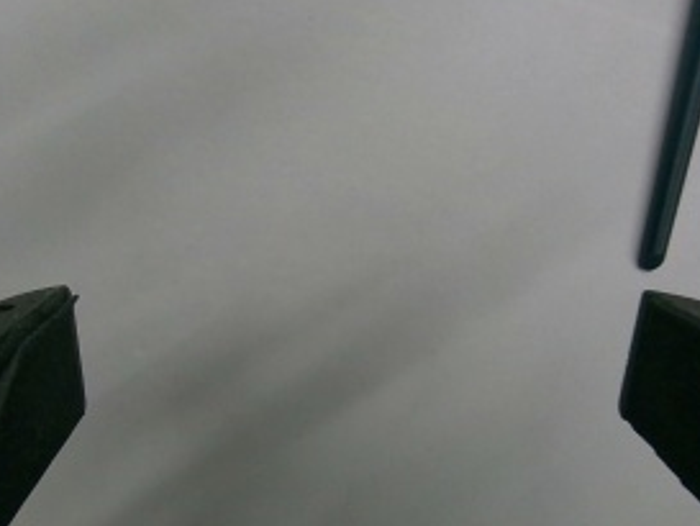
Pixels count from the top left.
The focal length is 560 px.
How far is the point at (x=501, y=383) from me, looking through this camera?
(A) 14.1 centimetres
(B) 24.6 centimetres
Answer: A
How far away from the viewer does the point at (x=452, y=191) sit?
(A) 8.9 centimetres
(B) 13.9 centimetres
(C) 5.7 centimetres
(D) 3.7 centimetres
Answer: B
distance camera the point at (x=462, y=445)
(A) 13.9 centimetres
(B) 28.5 centimetres
(C) 119.8 centimetres
(D) 58.5 centimetres
Answer: A
Say whether the point at (x=198, y=121) is located less than 23 centimetres from the camera that shot this.
(A) No
(B) Yes
Answer: B
What distance is the point at (x=526, y=355) from the camera at?
(A) 14.2 centimetres
(B) 8.4 centimetres
Answer: A
